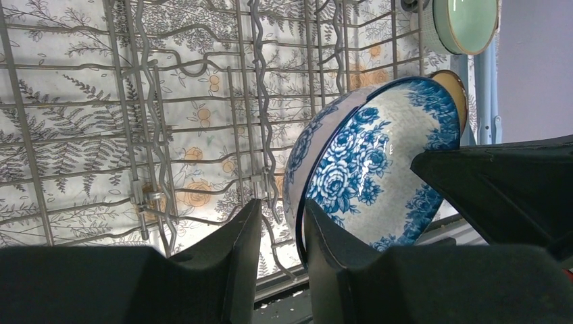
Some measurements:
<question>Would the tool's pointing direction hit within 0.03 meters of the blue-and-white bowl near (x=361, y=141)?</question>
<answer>No.</answer>
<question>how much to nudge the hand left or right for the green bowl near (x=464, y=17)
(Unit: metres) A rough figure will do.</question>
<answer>0.25 meters right, approximately.</answer>
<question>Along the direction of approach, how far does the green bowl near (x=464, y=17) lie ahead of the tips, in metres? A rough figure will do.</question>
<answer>The green bowl near (x=464, y=17): 0.33 meters.</answer>
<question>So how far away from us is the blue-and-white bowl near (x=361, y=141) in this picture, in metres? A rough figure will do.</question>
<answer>Roughly 0.19 meters from the viewpoint.</answer>
